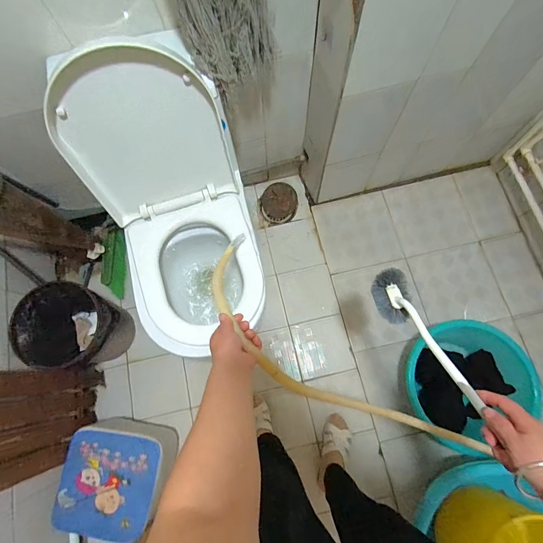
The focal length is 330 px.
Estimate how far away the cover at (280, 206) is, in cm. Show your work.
Endpoints: (278, 181), (278, 225)
Real size ≈ 18.0 cm
Size in pixels = 225 - 181 = 44 px
Distance from the camera = focal length · real size / size in pixels = 330 · 18.0 / 44 = 135.0 cm
